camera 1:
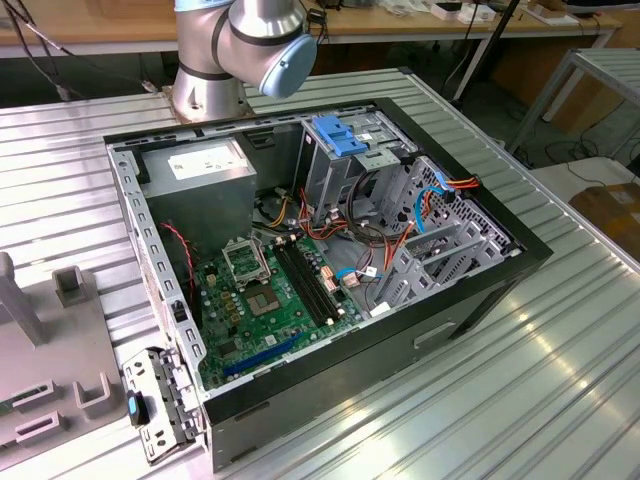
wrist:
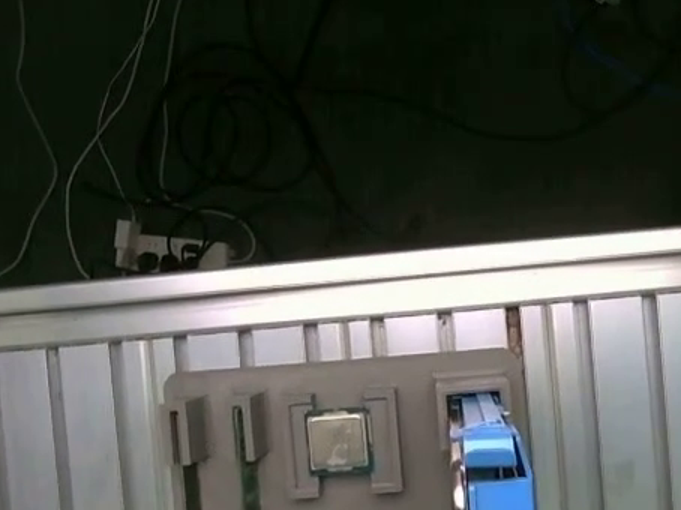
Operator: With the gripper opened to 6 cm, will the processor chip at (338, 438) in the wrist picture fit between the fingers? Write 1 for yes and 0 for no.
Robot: 1
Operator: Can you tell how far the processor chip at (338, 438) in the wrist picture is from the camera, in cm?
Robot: 33.0 cm
